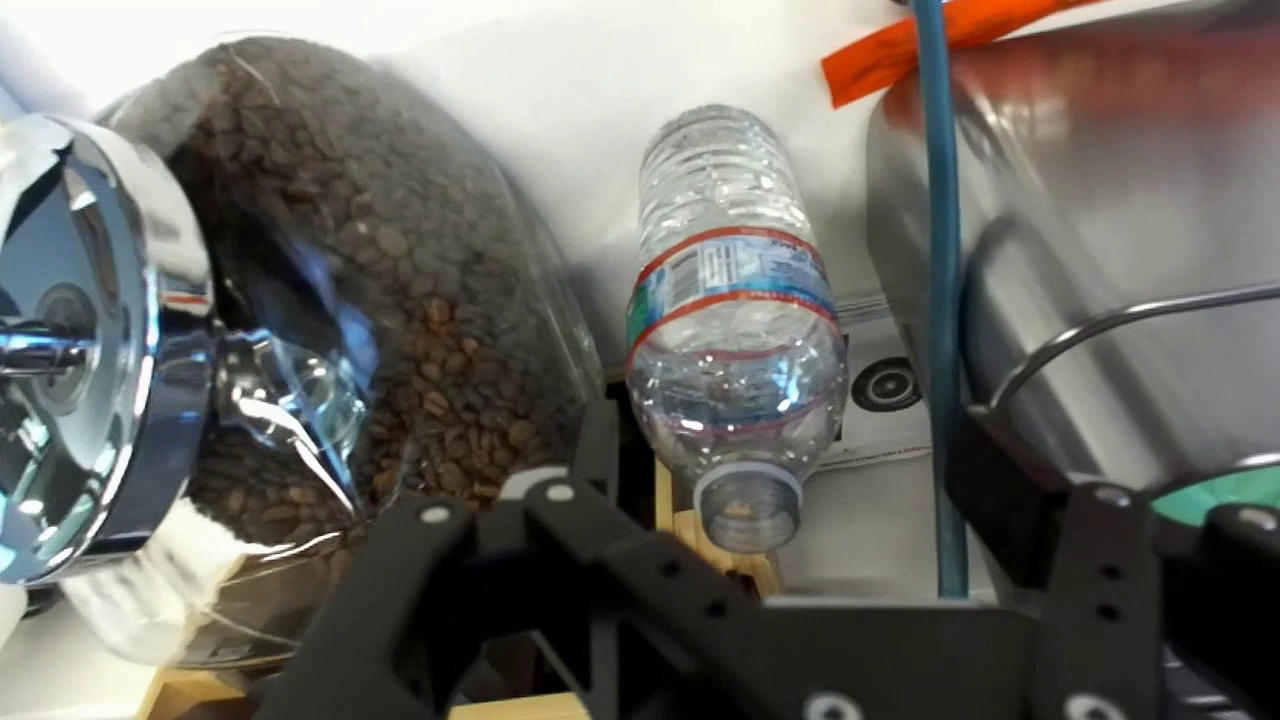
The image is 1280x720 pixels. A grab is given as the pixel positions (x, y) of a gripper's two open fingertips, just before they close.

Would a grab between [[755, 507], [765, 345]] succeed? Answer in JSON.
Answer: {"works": true}

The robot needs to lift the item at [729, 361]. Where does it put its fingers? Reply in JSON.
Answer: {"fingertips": [[597, 457], [894, 408]]}

